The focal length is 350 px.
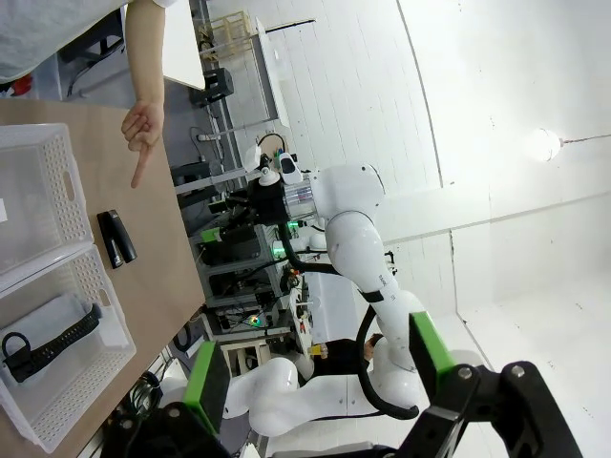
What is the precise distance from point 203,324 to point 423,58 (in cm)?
383.7

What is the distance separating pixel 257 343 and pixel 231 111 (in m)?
2.844

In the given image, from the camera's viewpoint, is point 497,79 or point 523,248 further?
point 523,248

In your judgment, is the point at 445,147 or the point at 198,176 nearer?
the point at 198,176

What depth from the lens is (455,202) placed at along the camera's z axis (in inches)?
163.07

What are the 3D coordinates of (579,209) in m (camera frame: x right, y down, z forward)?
(3.921, -0.364, 3.906)

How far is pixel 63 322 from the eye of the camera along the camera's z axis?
1.553ft

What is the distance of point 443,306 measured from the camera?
4.518 metres

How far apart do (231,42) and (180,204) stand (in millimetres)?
2048

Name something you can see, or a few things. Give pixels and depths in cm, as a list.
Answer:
- stapler [115,237]: 63.1 cm

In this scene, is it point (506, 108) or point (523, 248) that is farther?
point (523, 248)

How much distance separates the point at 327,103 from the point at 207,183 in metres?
2.435

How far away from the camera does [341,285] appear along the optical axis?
105.20 inches

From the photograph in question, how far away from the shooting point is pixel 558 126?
366.4 cm

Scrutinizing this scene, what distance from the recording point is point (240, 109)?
13.388ft

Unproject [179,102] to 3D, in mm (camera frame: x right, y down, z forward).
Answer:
(-1220, -1265, 3009)

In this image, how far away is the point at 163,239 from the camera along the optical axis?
87.0 cm

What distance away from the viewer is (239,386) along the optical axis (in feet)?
2.785
